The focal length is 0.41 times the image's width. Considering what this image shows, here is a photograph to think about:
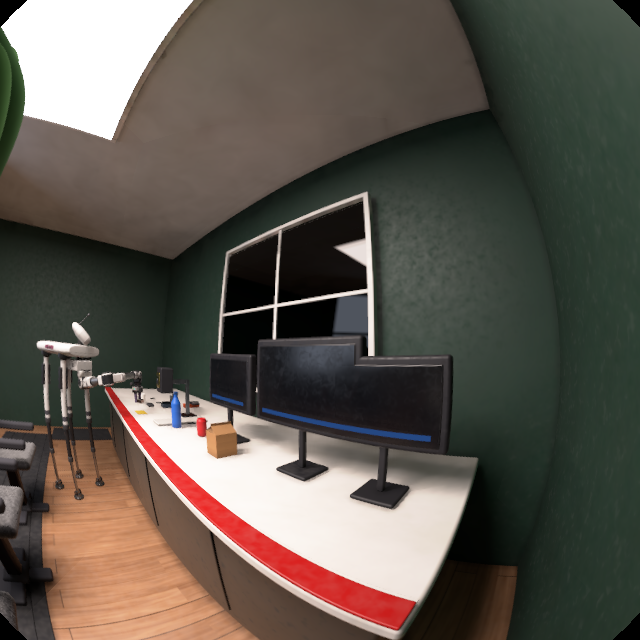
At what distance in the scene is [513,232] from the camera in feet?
3.627

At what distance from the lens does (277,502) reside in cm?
77.7

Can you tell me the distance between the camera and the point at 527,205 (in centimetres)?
104.6

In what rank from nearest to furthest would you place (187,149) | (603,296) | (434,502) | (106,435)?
(603,296), (434,502), (187,149), (106,435)

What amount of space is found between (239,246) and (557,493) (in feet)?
10.120

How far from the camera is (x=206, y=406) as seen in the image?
2.402 meters

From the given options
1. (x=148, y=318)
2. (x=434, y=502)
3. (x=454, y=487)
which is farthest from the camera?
(x=148, y=318)

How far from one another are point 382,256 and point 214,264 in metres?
2.243

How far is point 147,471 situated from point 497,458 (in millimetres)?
2010

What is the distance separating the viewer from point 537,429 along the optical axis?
91.3 centimetres

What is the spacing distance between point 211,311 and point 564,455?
3.307m

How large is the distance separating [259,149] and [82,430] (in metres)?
4.329

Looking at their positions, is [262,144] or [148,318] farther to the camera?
[148,318]

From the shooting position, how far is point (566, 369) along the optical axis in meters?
0.786

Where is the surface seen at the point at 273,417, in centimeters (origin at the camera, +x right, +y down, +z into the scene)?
(-22.5, 47.3, 119.5)

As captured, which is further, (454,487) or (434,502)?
(454,487)

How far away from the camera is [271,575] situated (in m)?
0.413

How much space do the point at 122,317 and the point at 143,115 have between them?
3.277 m

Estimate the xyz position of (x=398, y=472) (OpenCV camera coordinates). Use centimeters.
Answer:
(36.2, 70.4, 102.9)

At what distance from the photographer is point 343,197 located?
1.881 metres

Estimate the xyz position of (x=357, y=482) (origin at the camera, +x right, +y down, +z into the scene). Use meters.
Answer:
(0.159, 0.690, 0.956)

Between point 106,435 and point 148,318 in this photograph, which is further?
point 148,318

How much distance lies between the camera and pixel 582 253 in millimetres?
523
